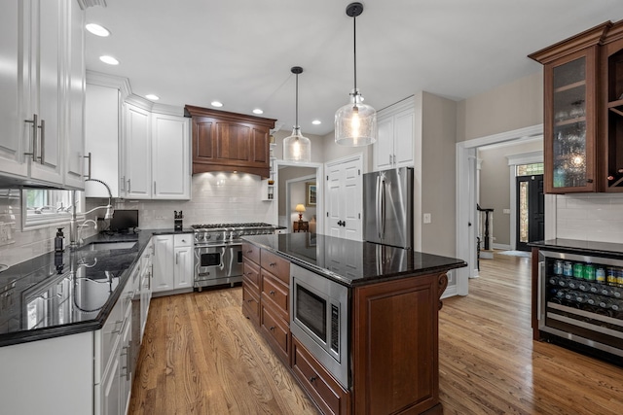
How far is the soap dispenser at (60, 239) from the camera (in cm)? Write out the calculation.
Edge pixels: (59, 227), (59, 252)
Real size ≈ 18.2 cm
Size in pixels = 252 − 227 = 25 px
Focal length ≈ 290 px
Distance = focal length × real size / size in pixels = 290 × 18.2 / 25 = 211.1 cm
